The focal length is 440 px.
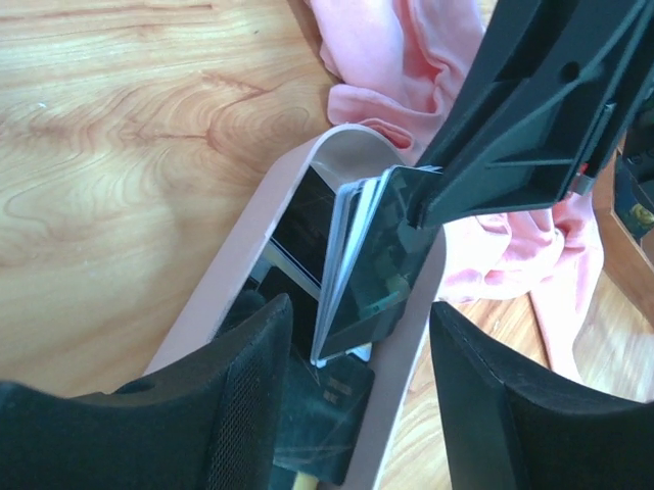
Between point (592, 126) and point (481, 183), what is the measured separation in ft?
0.179

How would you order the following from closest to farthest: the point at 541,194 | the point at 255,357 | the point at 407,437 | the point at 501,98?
1. the point at 255,357
2. the point at 501,98
3. the point at 541,194
4. the point at 407,437

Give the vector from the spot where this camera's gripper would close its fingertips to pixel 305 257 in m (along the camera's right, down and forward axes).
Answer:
(-0.022, -0.014, 0.054)

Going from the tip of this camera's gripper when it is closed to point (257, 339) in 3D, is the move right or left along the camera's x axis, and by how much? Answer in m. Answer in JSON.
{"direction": "left", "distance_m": 0.028}

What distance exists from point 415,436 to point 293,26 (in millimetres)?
249

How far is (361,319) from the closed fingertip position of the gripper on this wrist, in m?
0.042

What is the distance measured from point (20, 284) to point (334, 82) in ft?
0.601

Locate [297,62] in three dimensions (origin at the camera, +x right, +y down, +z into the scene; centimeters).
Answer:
(-1.5, -9.9, 24.2)

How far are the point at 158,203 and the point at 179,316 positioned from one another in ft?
0.156

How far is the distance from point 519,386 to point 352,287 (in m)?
0.102

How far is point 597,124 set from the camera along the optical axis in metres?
0.182

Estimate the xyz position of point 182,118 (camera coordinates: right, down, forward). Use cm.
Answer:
(-6.3, -5.5, 19.8)

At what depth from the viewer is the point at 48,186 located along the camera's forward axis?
164mm

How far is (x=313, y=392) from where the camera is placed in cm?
19.2

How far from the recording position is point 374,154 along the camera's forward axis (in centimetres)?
22.3

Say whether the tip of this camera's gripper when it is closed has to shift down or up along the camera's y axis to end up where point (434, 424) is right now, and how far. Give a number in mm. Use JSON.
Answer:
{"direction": "down", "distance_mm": 95}

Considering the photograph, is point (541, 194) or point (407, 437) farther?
point (407, 437)

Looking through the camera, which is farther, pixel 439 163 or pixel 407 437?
pixel 407 437

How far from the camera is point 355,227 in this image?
155mm

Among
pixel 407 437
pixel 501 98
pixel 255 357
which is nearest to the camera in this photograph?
pixel 255 357

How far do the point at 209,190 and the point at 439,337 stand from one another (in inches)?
4.90

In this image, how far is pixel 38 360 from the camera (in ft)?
0.512

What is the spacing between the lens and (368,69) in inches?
9.49

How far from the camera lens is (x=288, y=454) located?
18.1cm

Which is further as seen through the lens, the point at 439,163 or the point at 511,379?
the point at 439,163

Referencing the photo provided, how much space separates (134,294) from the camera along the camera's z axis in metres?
0.177

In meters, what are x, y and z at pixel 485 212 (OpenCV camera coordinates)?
(0.071, -0.014, 0.192)
